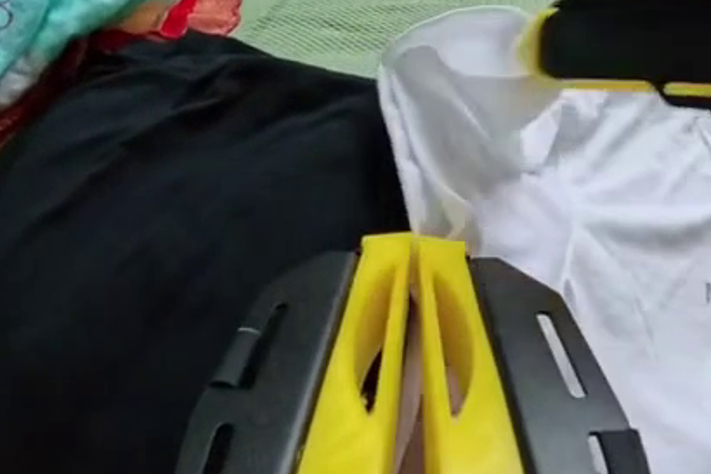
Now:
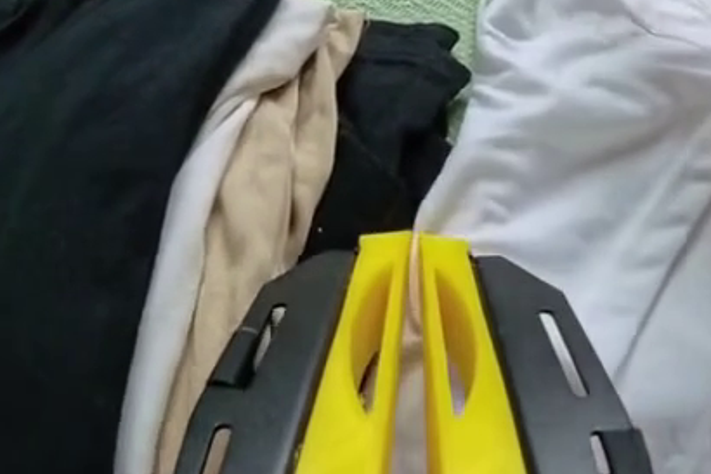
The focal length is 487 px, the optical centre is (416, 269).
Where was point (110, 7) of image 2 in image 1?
[319, 132]
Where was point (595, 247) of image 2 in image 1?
[640, 366]
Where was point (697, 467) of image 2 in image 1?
out of view
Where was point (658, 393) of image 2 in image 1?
[673, 473]
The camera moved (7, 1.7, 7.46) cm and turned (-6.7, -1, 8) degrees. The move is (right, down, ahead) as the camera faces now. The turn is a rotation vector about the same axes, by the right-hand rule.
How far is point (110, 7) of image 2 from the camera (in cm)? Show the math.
Match in image 1: (319, 132)
Lens distortion: too large to triangulate
Estimated depth ≈ 16.3 cm
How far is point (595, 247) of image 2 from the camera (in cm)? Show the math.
Match in image 1: (640, 366)
Lens distortion: too large to triangulate
Estimated depth ≈ 21.4 cm
